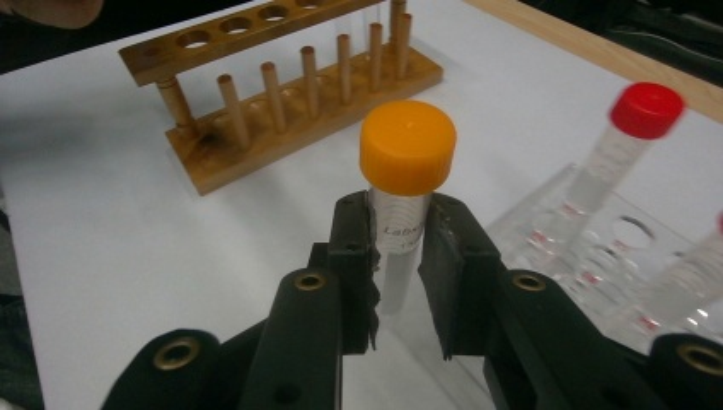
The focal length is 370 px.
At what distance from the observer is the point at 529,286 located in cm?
7.0

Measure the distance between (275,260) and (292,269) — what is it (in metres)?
0.013

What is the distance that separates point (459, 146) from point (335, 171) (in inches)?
4.06

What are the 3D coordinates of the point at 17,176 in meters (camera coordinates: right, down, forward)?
(-0.265, -0.021, 0.284)

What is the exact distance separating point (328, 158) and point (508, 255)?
172 millimetres

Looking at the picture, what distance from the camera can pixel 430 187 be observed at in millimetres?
69

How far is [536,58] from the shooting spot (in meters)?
0.378

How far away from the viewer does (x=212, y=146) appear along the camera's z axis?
281 mm

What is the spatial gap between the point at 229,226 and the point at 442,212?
0.654 feet

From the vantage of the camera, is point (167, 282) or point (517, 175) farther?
point (517, 175)

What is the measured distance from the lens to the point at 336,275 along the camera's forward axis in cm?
7.2

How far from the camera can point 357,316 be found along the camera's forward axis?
7.6cm

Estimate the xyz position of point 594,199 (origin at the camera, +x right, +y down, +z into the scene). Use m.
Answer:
(0.104, -0.002, 0.164)

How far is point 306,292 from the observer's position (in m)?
0.066

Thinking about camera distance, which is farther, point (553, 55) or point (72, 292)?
point (553, 55)

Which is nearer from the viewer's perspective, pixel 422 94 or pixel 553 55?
pixel 422 94

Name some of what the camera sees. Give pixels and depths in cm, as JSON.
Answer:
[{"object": "orange-capped tube", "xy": [401, 212], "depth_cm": 8.1}]

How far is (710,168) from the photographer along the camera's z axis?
28.2cm
